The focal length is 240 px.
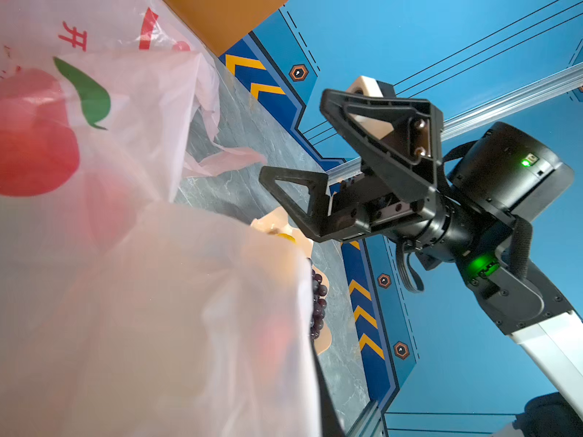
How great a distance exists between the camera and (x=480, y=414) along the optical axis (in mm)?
624

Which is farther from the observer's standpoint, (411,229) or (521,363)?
(521,363)

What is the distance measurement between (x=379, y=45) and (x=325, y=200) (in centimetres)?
48.3

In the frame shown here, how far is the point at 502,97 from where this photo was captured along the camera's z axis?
28.40 inches

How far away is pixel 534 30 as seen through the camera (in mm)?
546

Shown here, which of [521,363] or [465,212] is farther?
[521,363]

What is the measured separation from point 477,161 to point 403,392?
0.756 meters

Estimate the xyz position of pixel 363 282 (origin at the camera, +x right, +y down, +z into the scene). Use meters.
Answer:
(0.251, 0.207, 0.849)

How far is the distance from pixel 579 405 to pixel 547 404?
0.053 meters

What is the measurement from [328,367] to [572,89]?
3.202ft

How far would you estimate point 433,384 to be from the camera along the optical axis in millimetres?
688

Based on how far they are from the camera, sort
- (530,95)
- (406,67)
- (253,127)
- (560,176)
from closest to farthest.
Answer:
(560,176), (253,127), (406,67), (530,95)

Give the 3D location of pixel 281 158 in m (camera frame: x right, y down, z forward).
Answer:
(-0.026, -0.142, 0.619)

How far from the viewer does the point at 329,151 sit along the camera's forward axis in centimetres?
87.6

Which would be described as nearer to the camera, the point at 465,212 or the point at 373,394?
the point at 465,212

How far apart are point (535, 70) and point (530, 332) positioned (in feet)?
2.604

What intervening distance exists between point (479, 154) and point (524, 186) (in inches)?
1.57

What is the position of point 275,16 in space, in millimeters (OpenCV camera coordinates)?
(-29, -362, 467)

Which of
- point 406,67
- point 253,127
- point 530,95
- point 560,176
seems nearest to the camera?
point 560,176

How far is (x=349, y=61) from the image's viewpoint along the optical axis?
56.9cm

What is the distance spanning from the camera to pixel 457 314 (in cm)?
69.8

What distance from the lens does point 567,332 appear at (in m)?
0.206

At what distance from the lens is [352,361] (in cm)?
66.8
